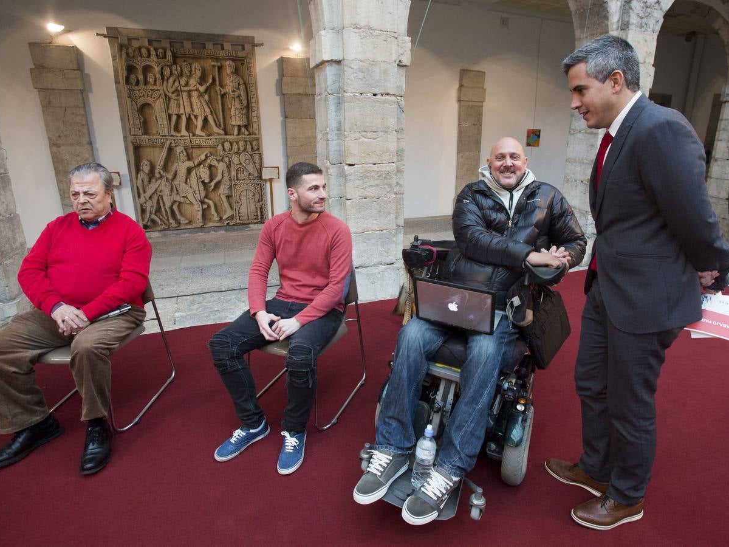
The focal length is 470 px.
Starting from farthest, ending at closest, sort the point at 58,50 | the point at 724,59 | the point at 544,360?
the point at 724,59, the point at 58,50, the point at 544,360

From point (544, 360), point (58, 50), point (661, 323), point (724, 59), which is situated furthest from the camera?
point (724, 59)

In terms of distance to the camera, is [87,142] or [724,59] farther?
[724,59]

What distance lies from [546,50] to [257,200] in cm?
584

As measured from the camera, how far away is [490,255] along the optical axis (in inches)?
88.0

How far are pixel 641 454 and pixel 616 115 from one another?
1266 mm

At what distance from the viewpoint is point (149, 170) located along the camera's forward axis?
643 cm

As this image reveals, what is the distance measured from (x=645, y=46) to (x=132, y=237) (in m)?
5.18

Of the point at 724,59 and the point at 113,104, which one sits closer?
the point at 113,104

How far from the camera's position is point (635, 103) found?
60.9 inches

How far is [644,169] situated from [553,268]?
2.08 feet

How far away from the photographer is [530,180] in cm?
233

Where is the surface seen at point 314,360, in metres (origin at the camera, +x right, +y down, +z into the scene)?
(-0.24, 0.43, 2.29)

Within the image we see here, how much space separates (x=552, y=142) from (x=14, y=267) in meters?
8.60

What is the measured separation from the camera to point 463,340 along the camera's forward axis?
2.13 m

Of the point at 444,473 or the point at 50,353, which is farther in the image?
the point at 50,353

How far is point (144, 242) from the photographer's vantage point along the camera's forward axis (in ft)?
8.48

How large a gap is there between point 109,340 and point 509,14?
814cm

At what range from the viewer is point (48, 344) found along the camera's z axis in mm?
2426

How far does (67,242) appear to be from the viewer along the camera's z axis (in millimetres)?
2514

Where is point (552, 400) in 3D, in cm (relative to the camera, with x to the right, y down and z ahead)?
(114, 77, 278)

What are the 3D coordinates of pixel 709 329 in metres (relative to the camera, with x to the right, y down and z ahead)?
(1.24, 0.20, 1.63)

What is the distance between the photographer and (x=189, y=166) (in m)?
6.58
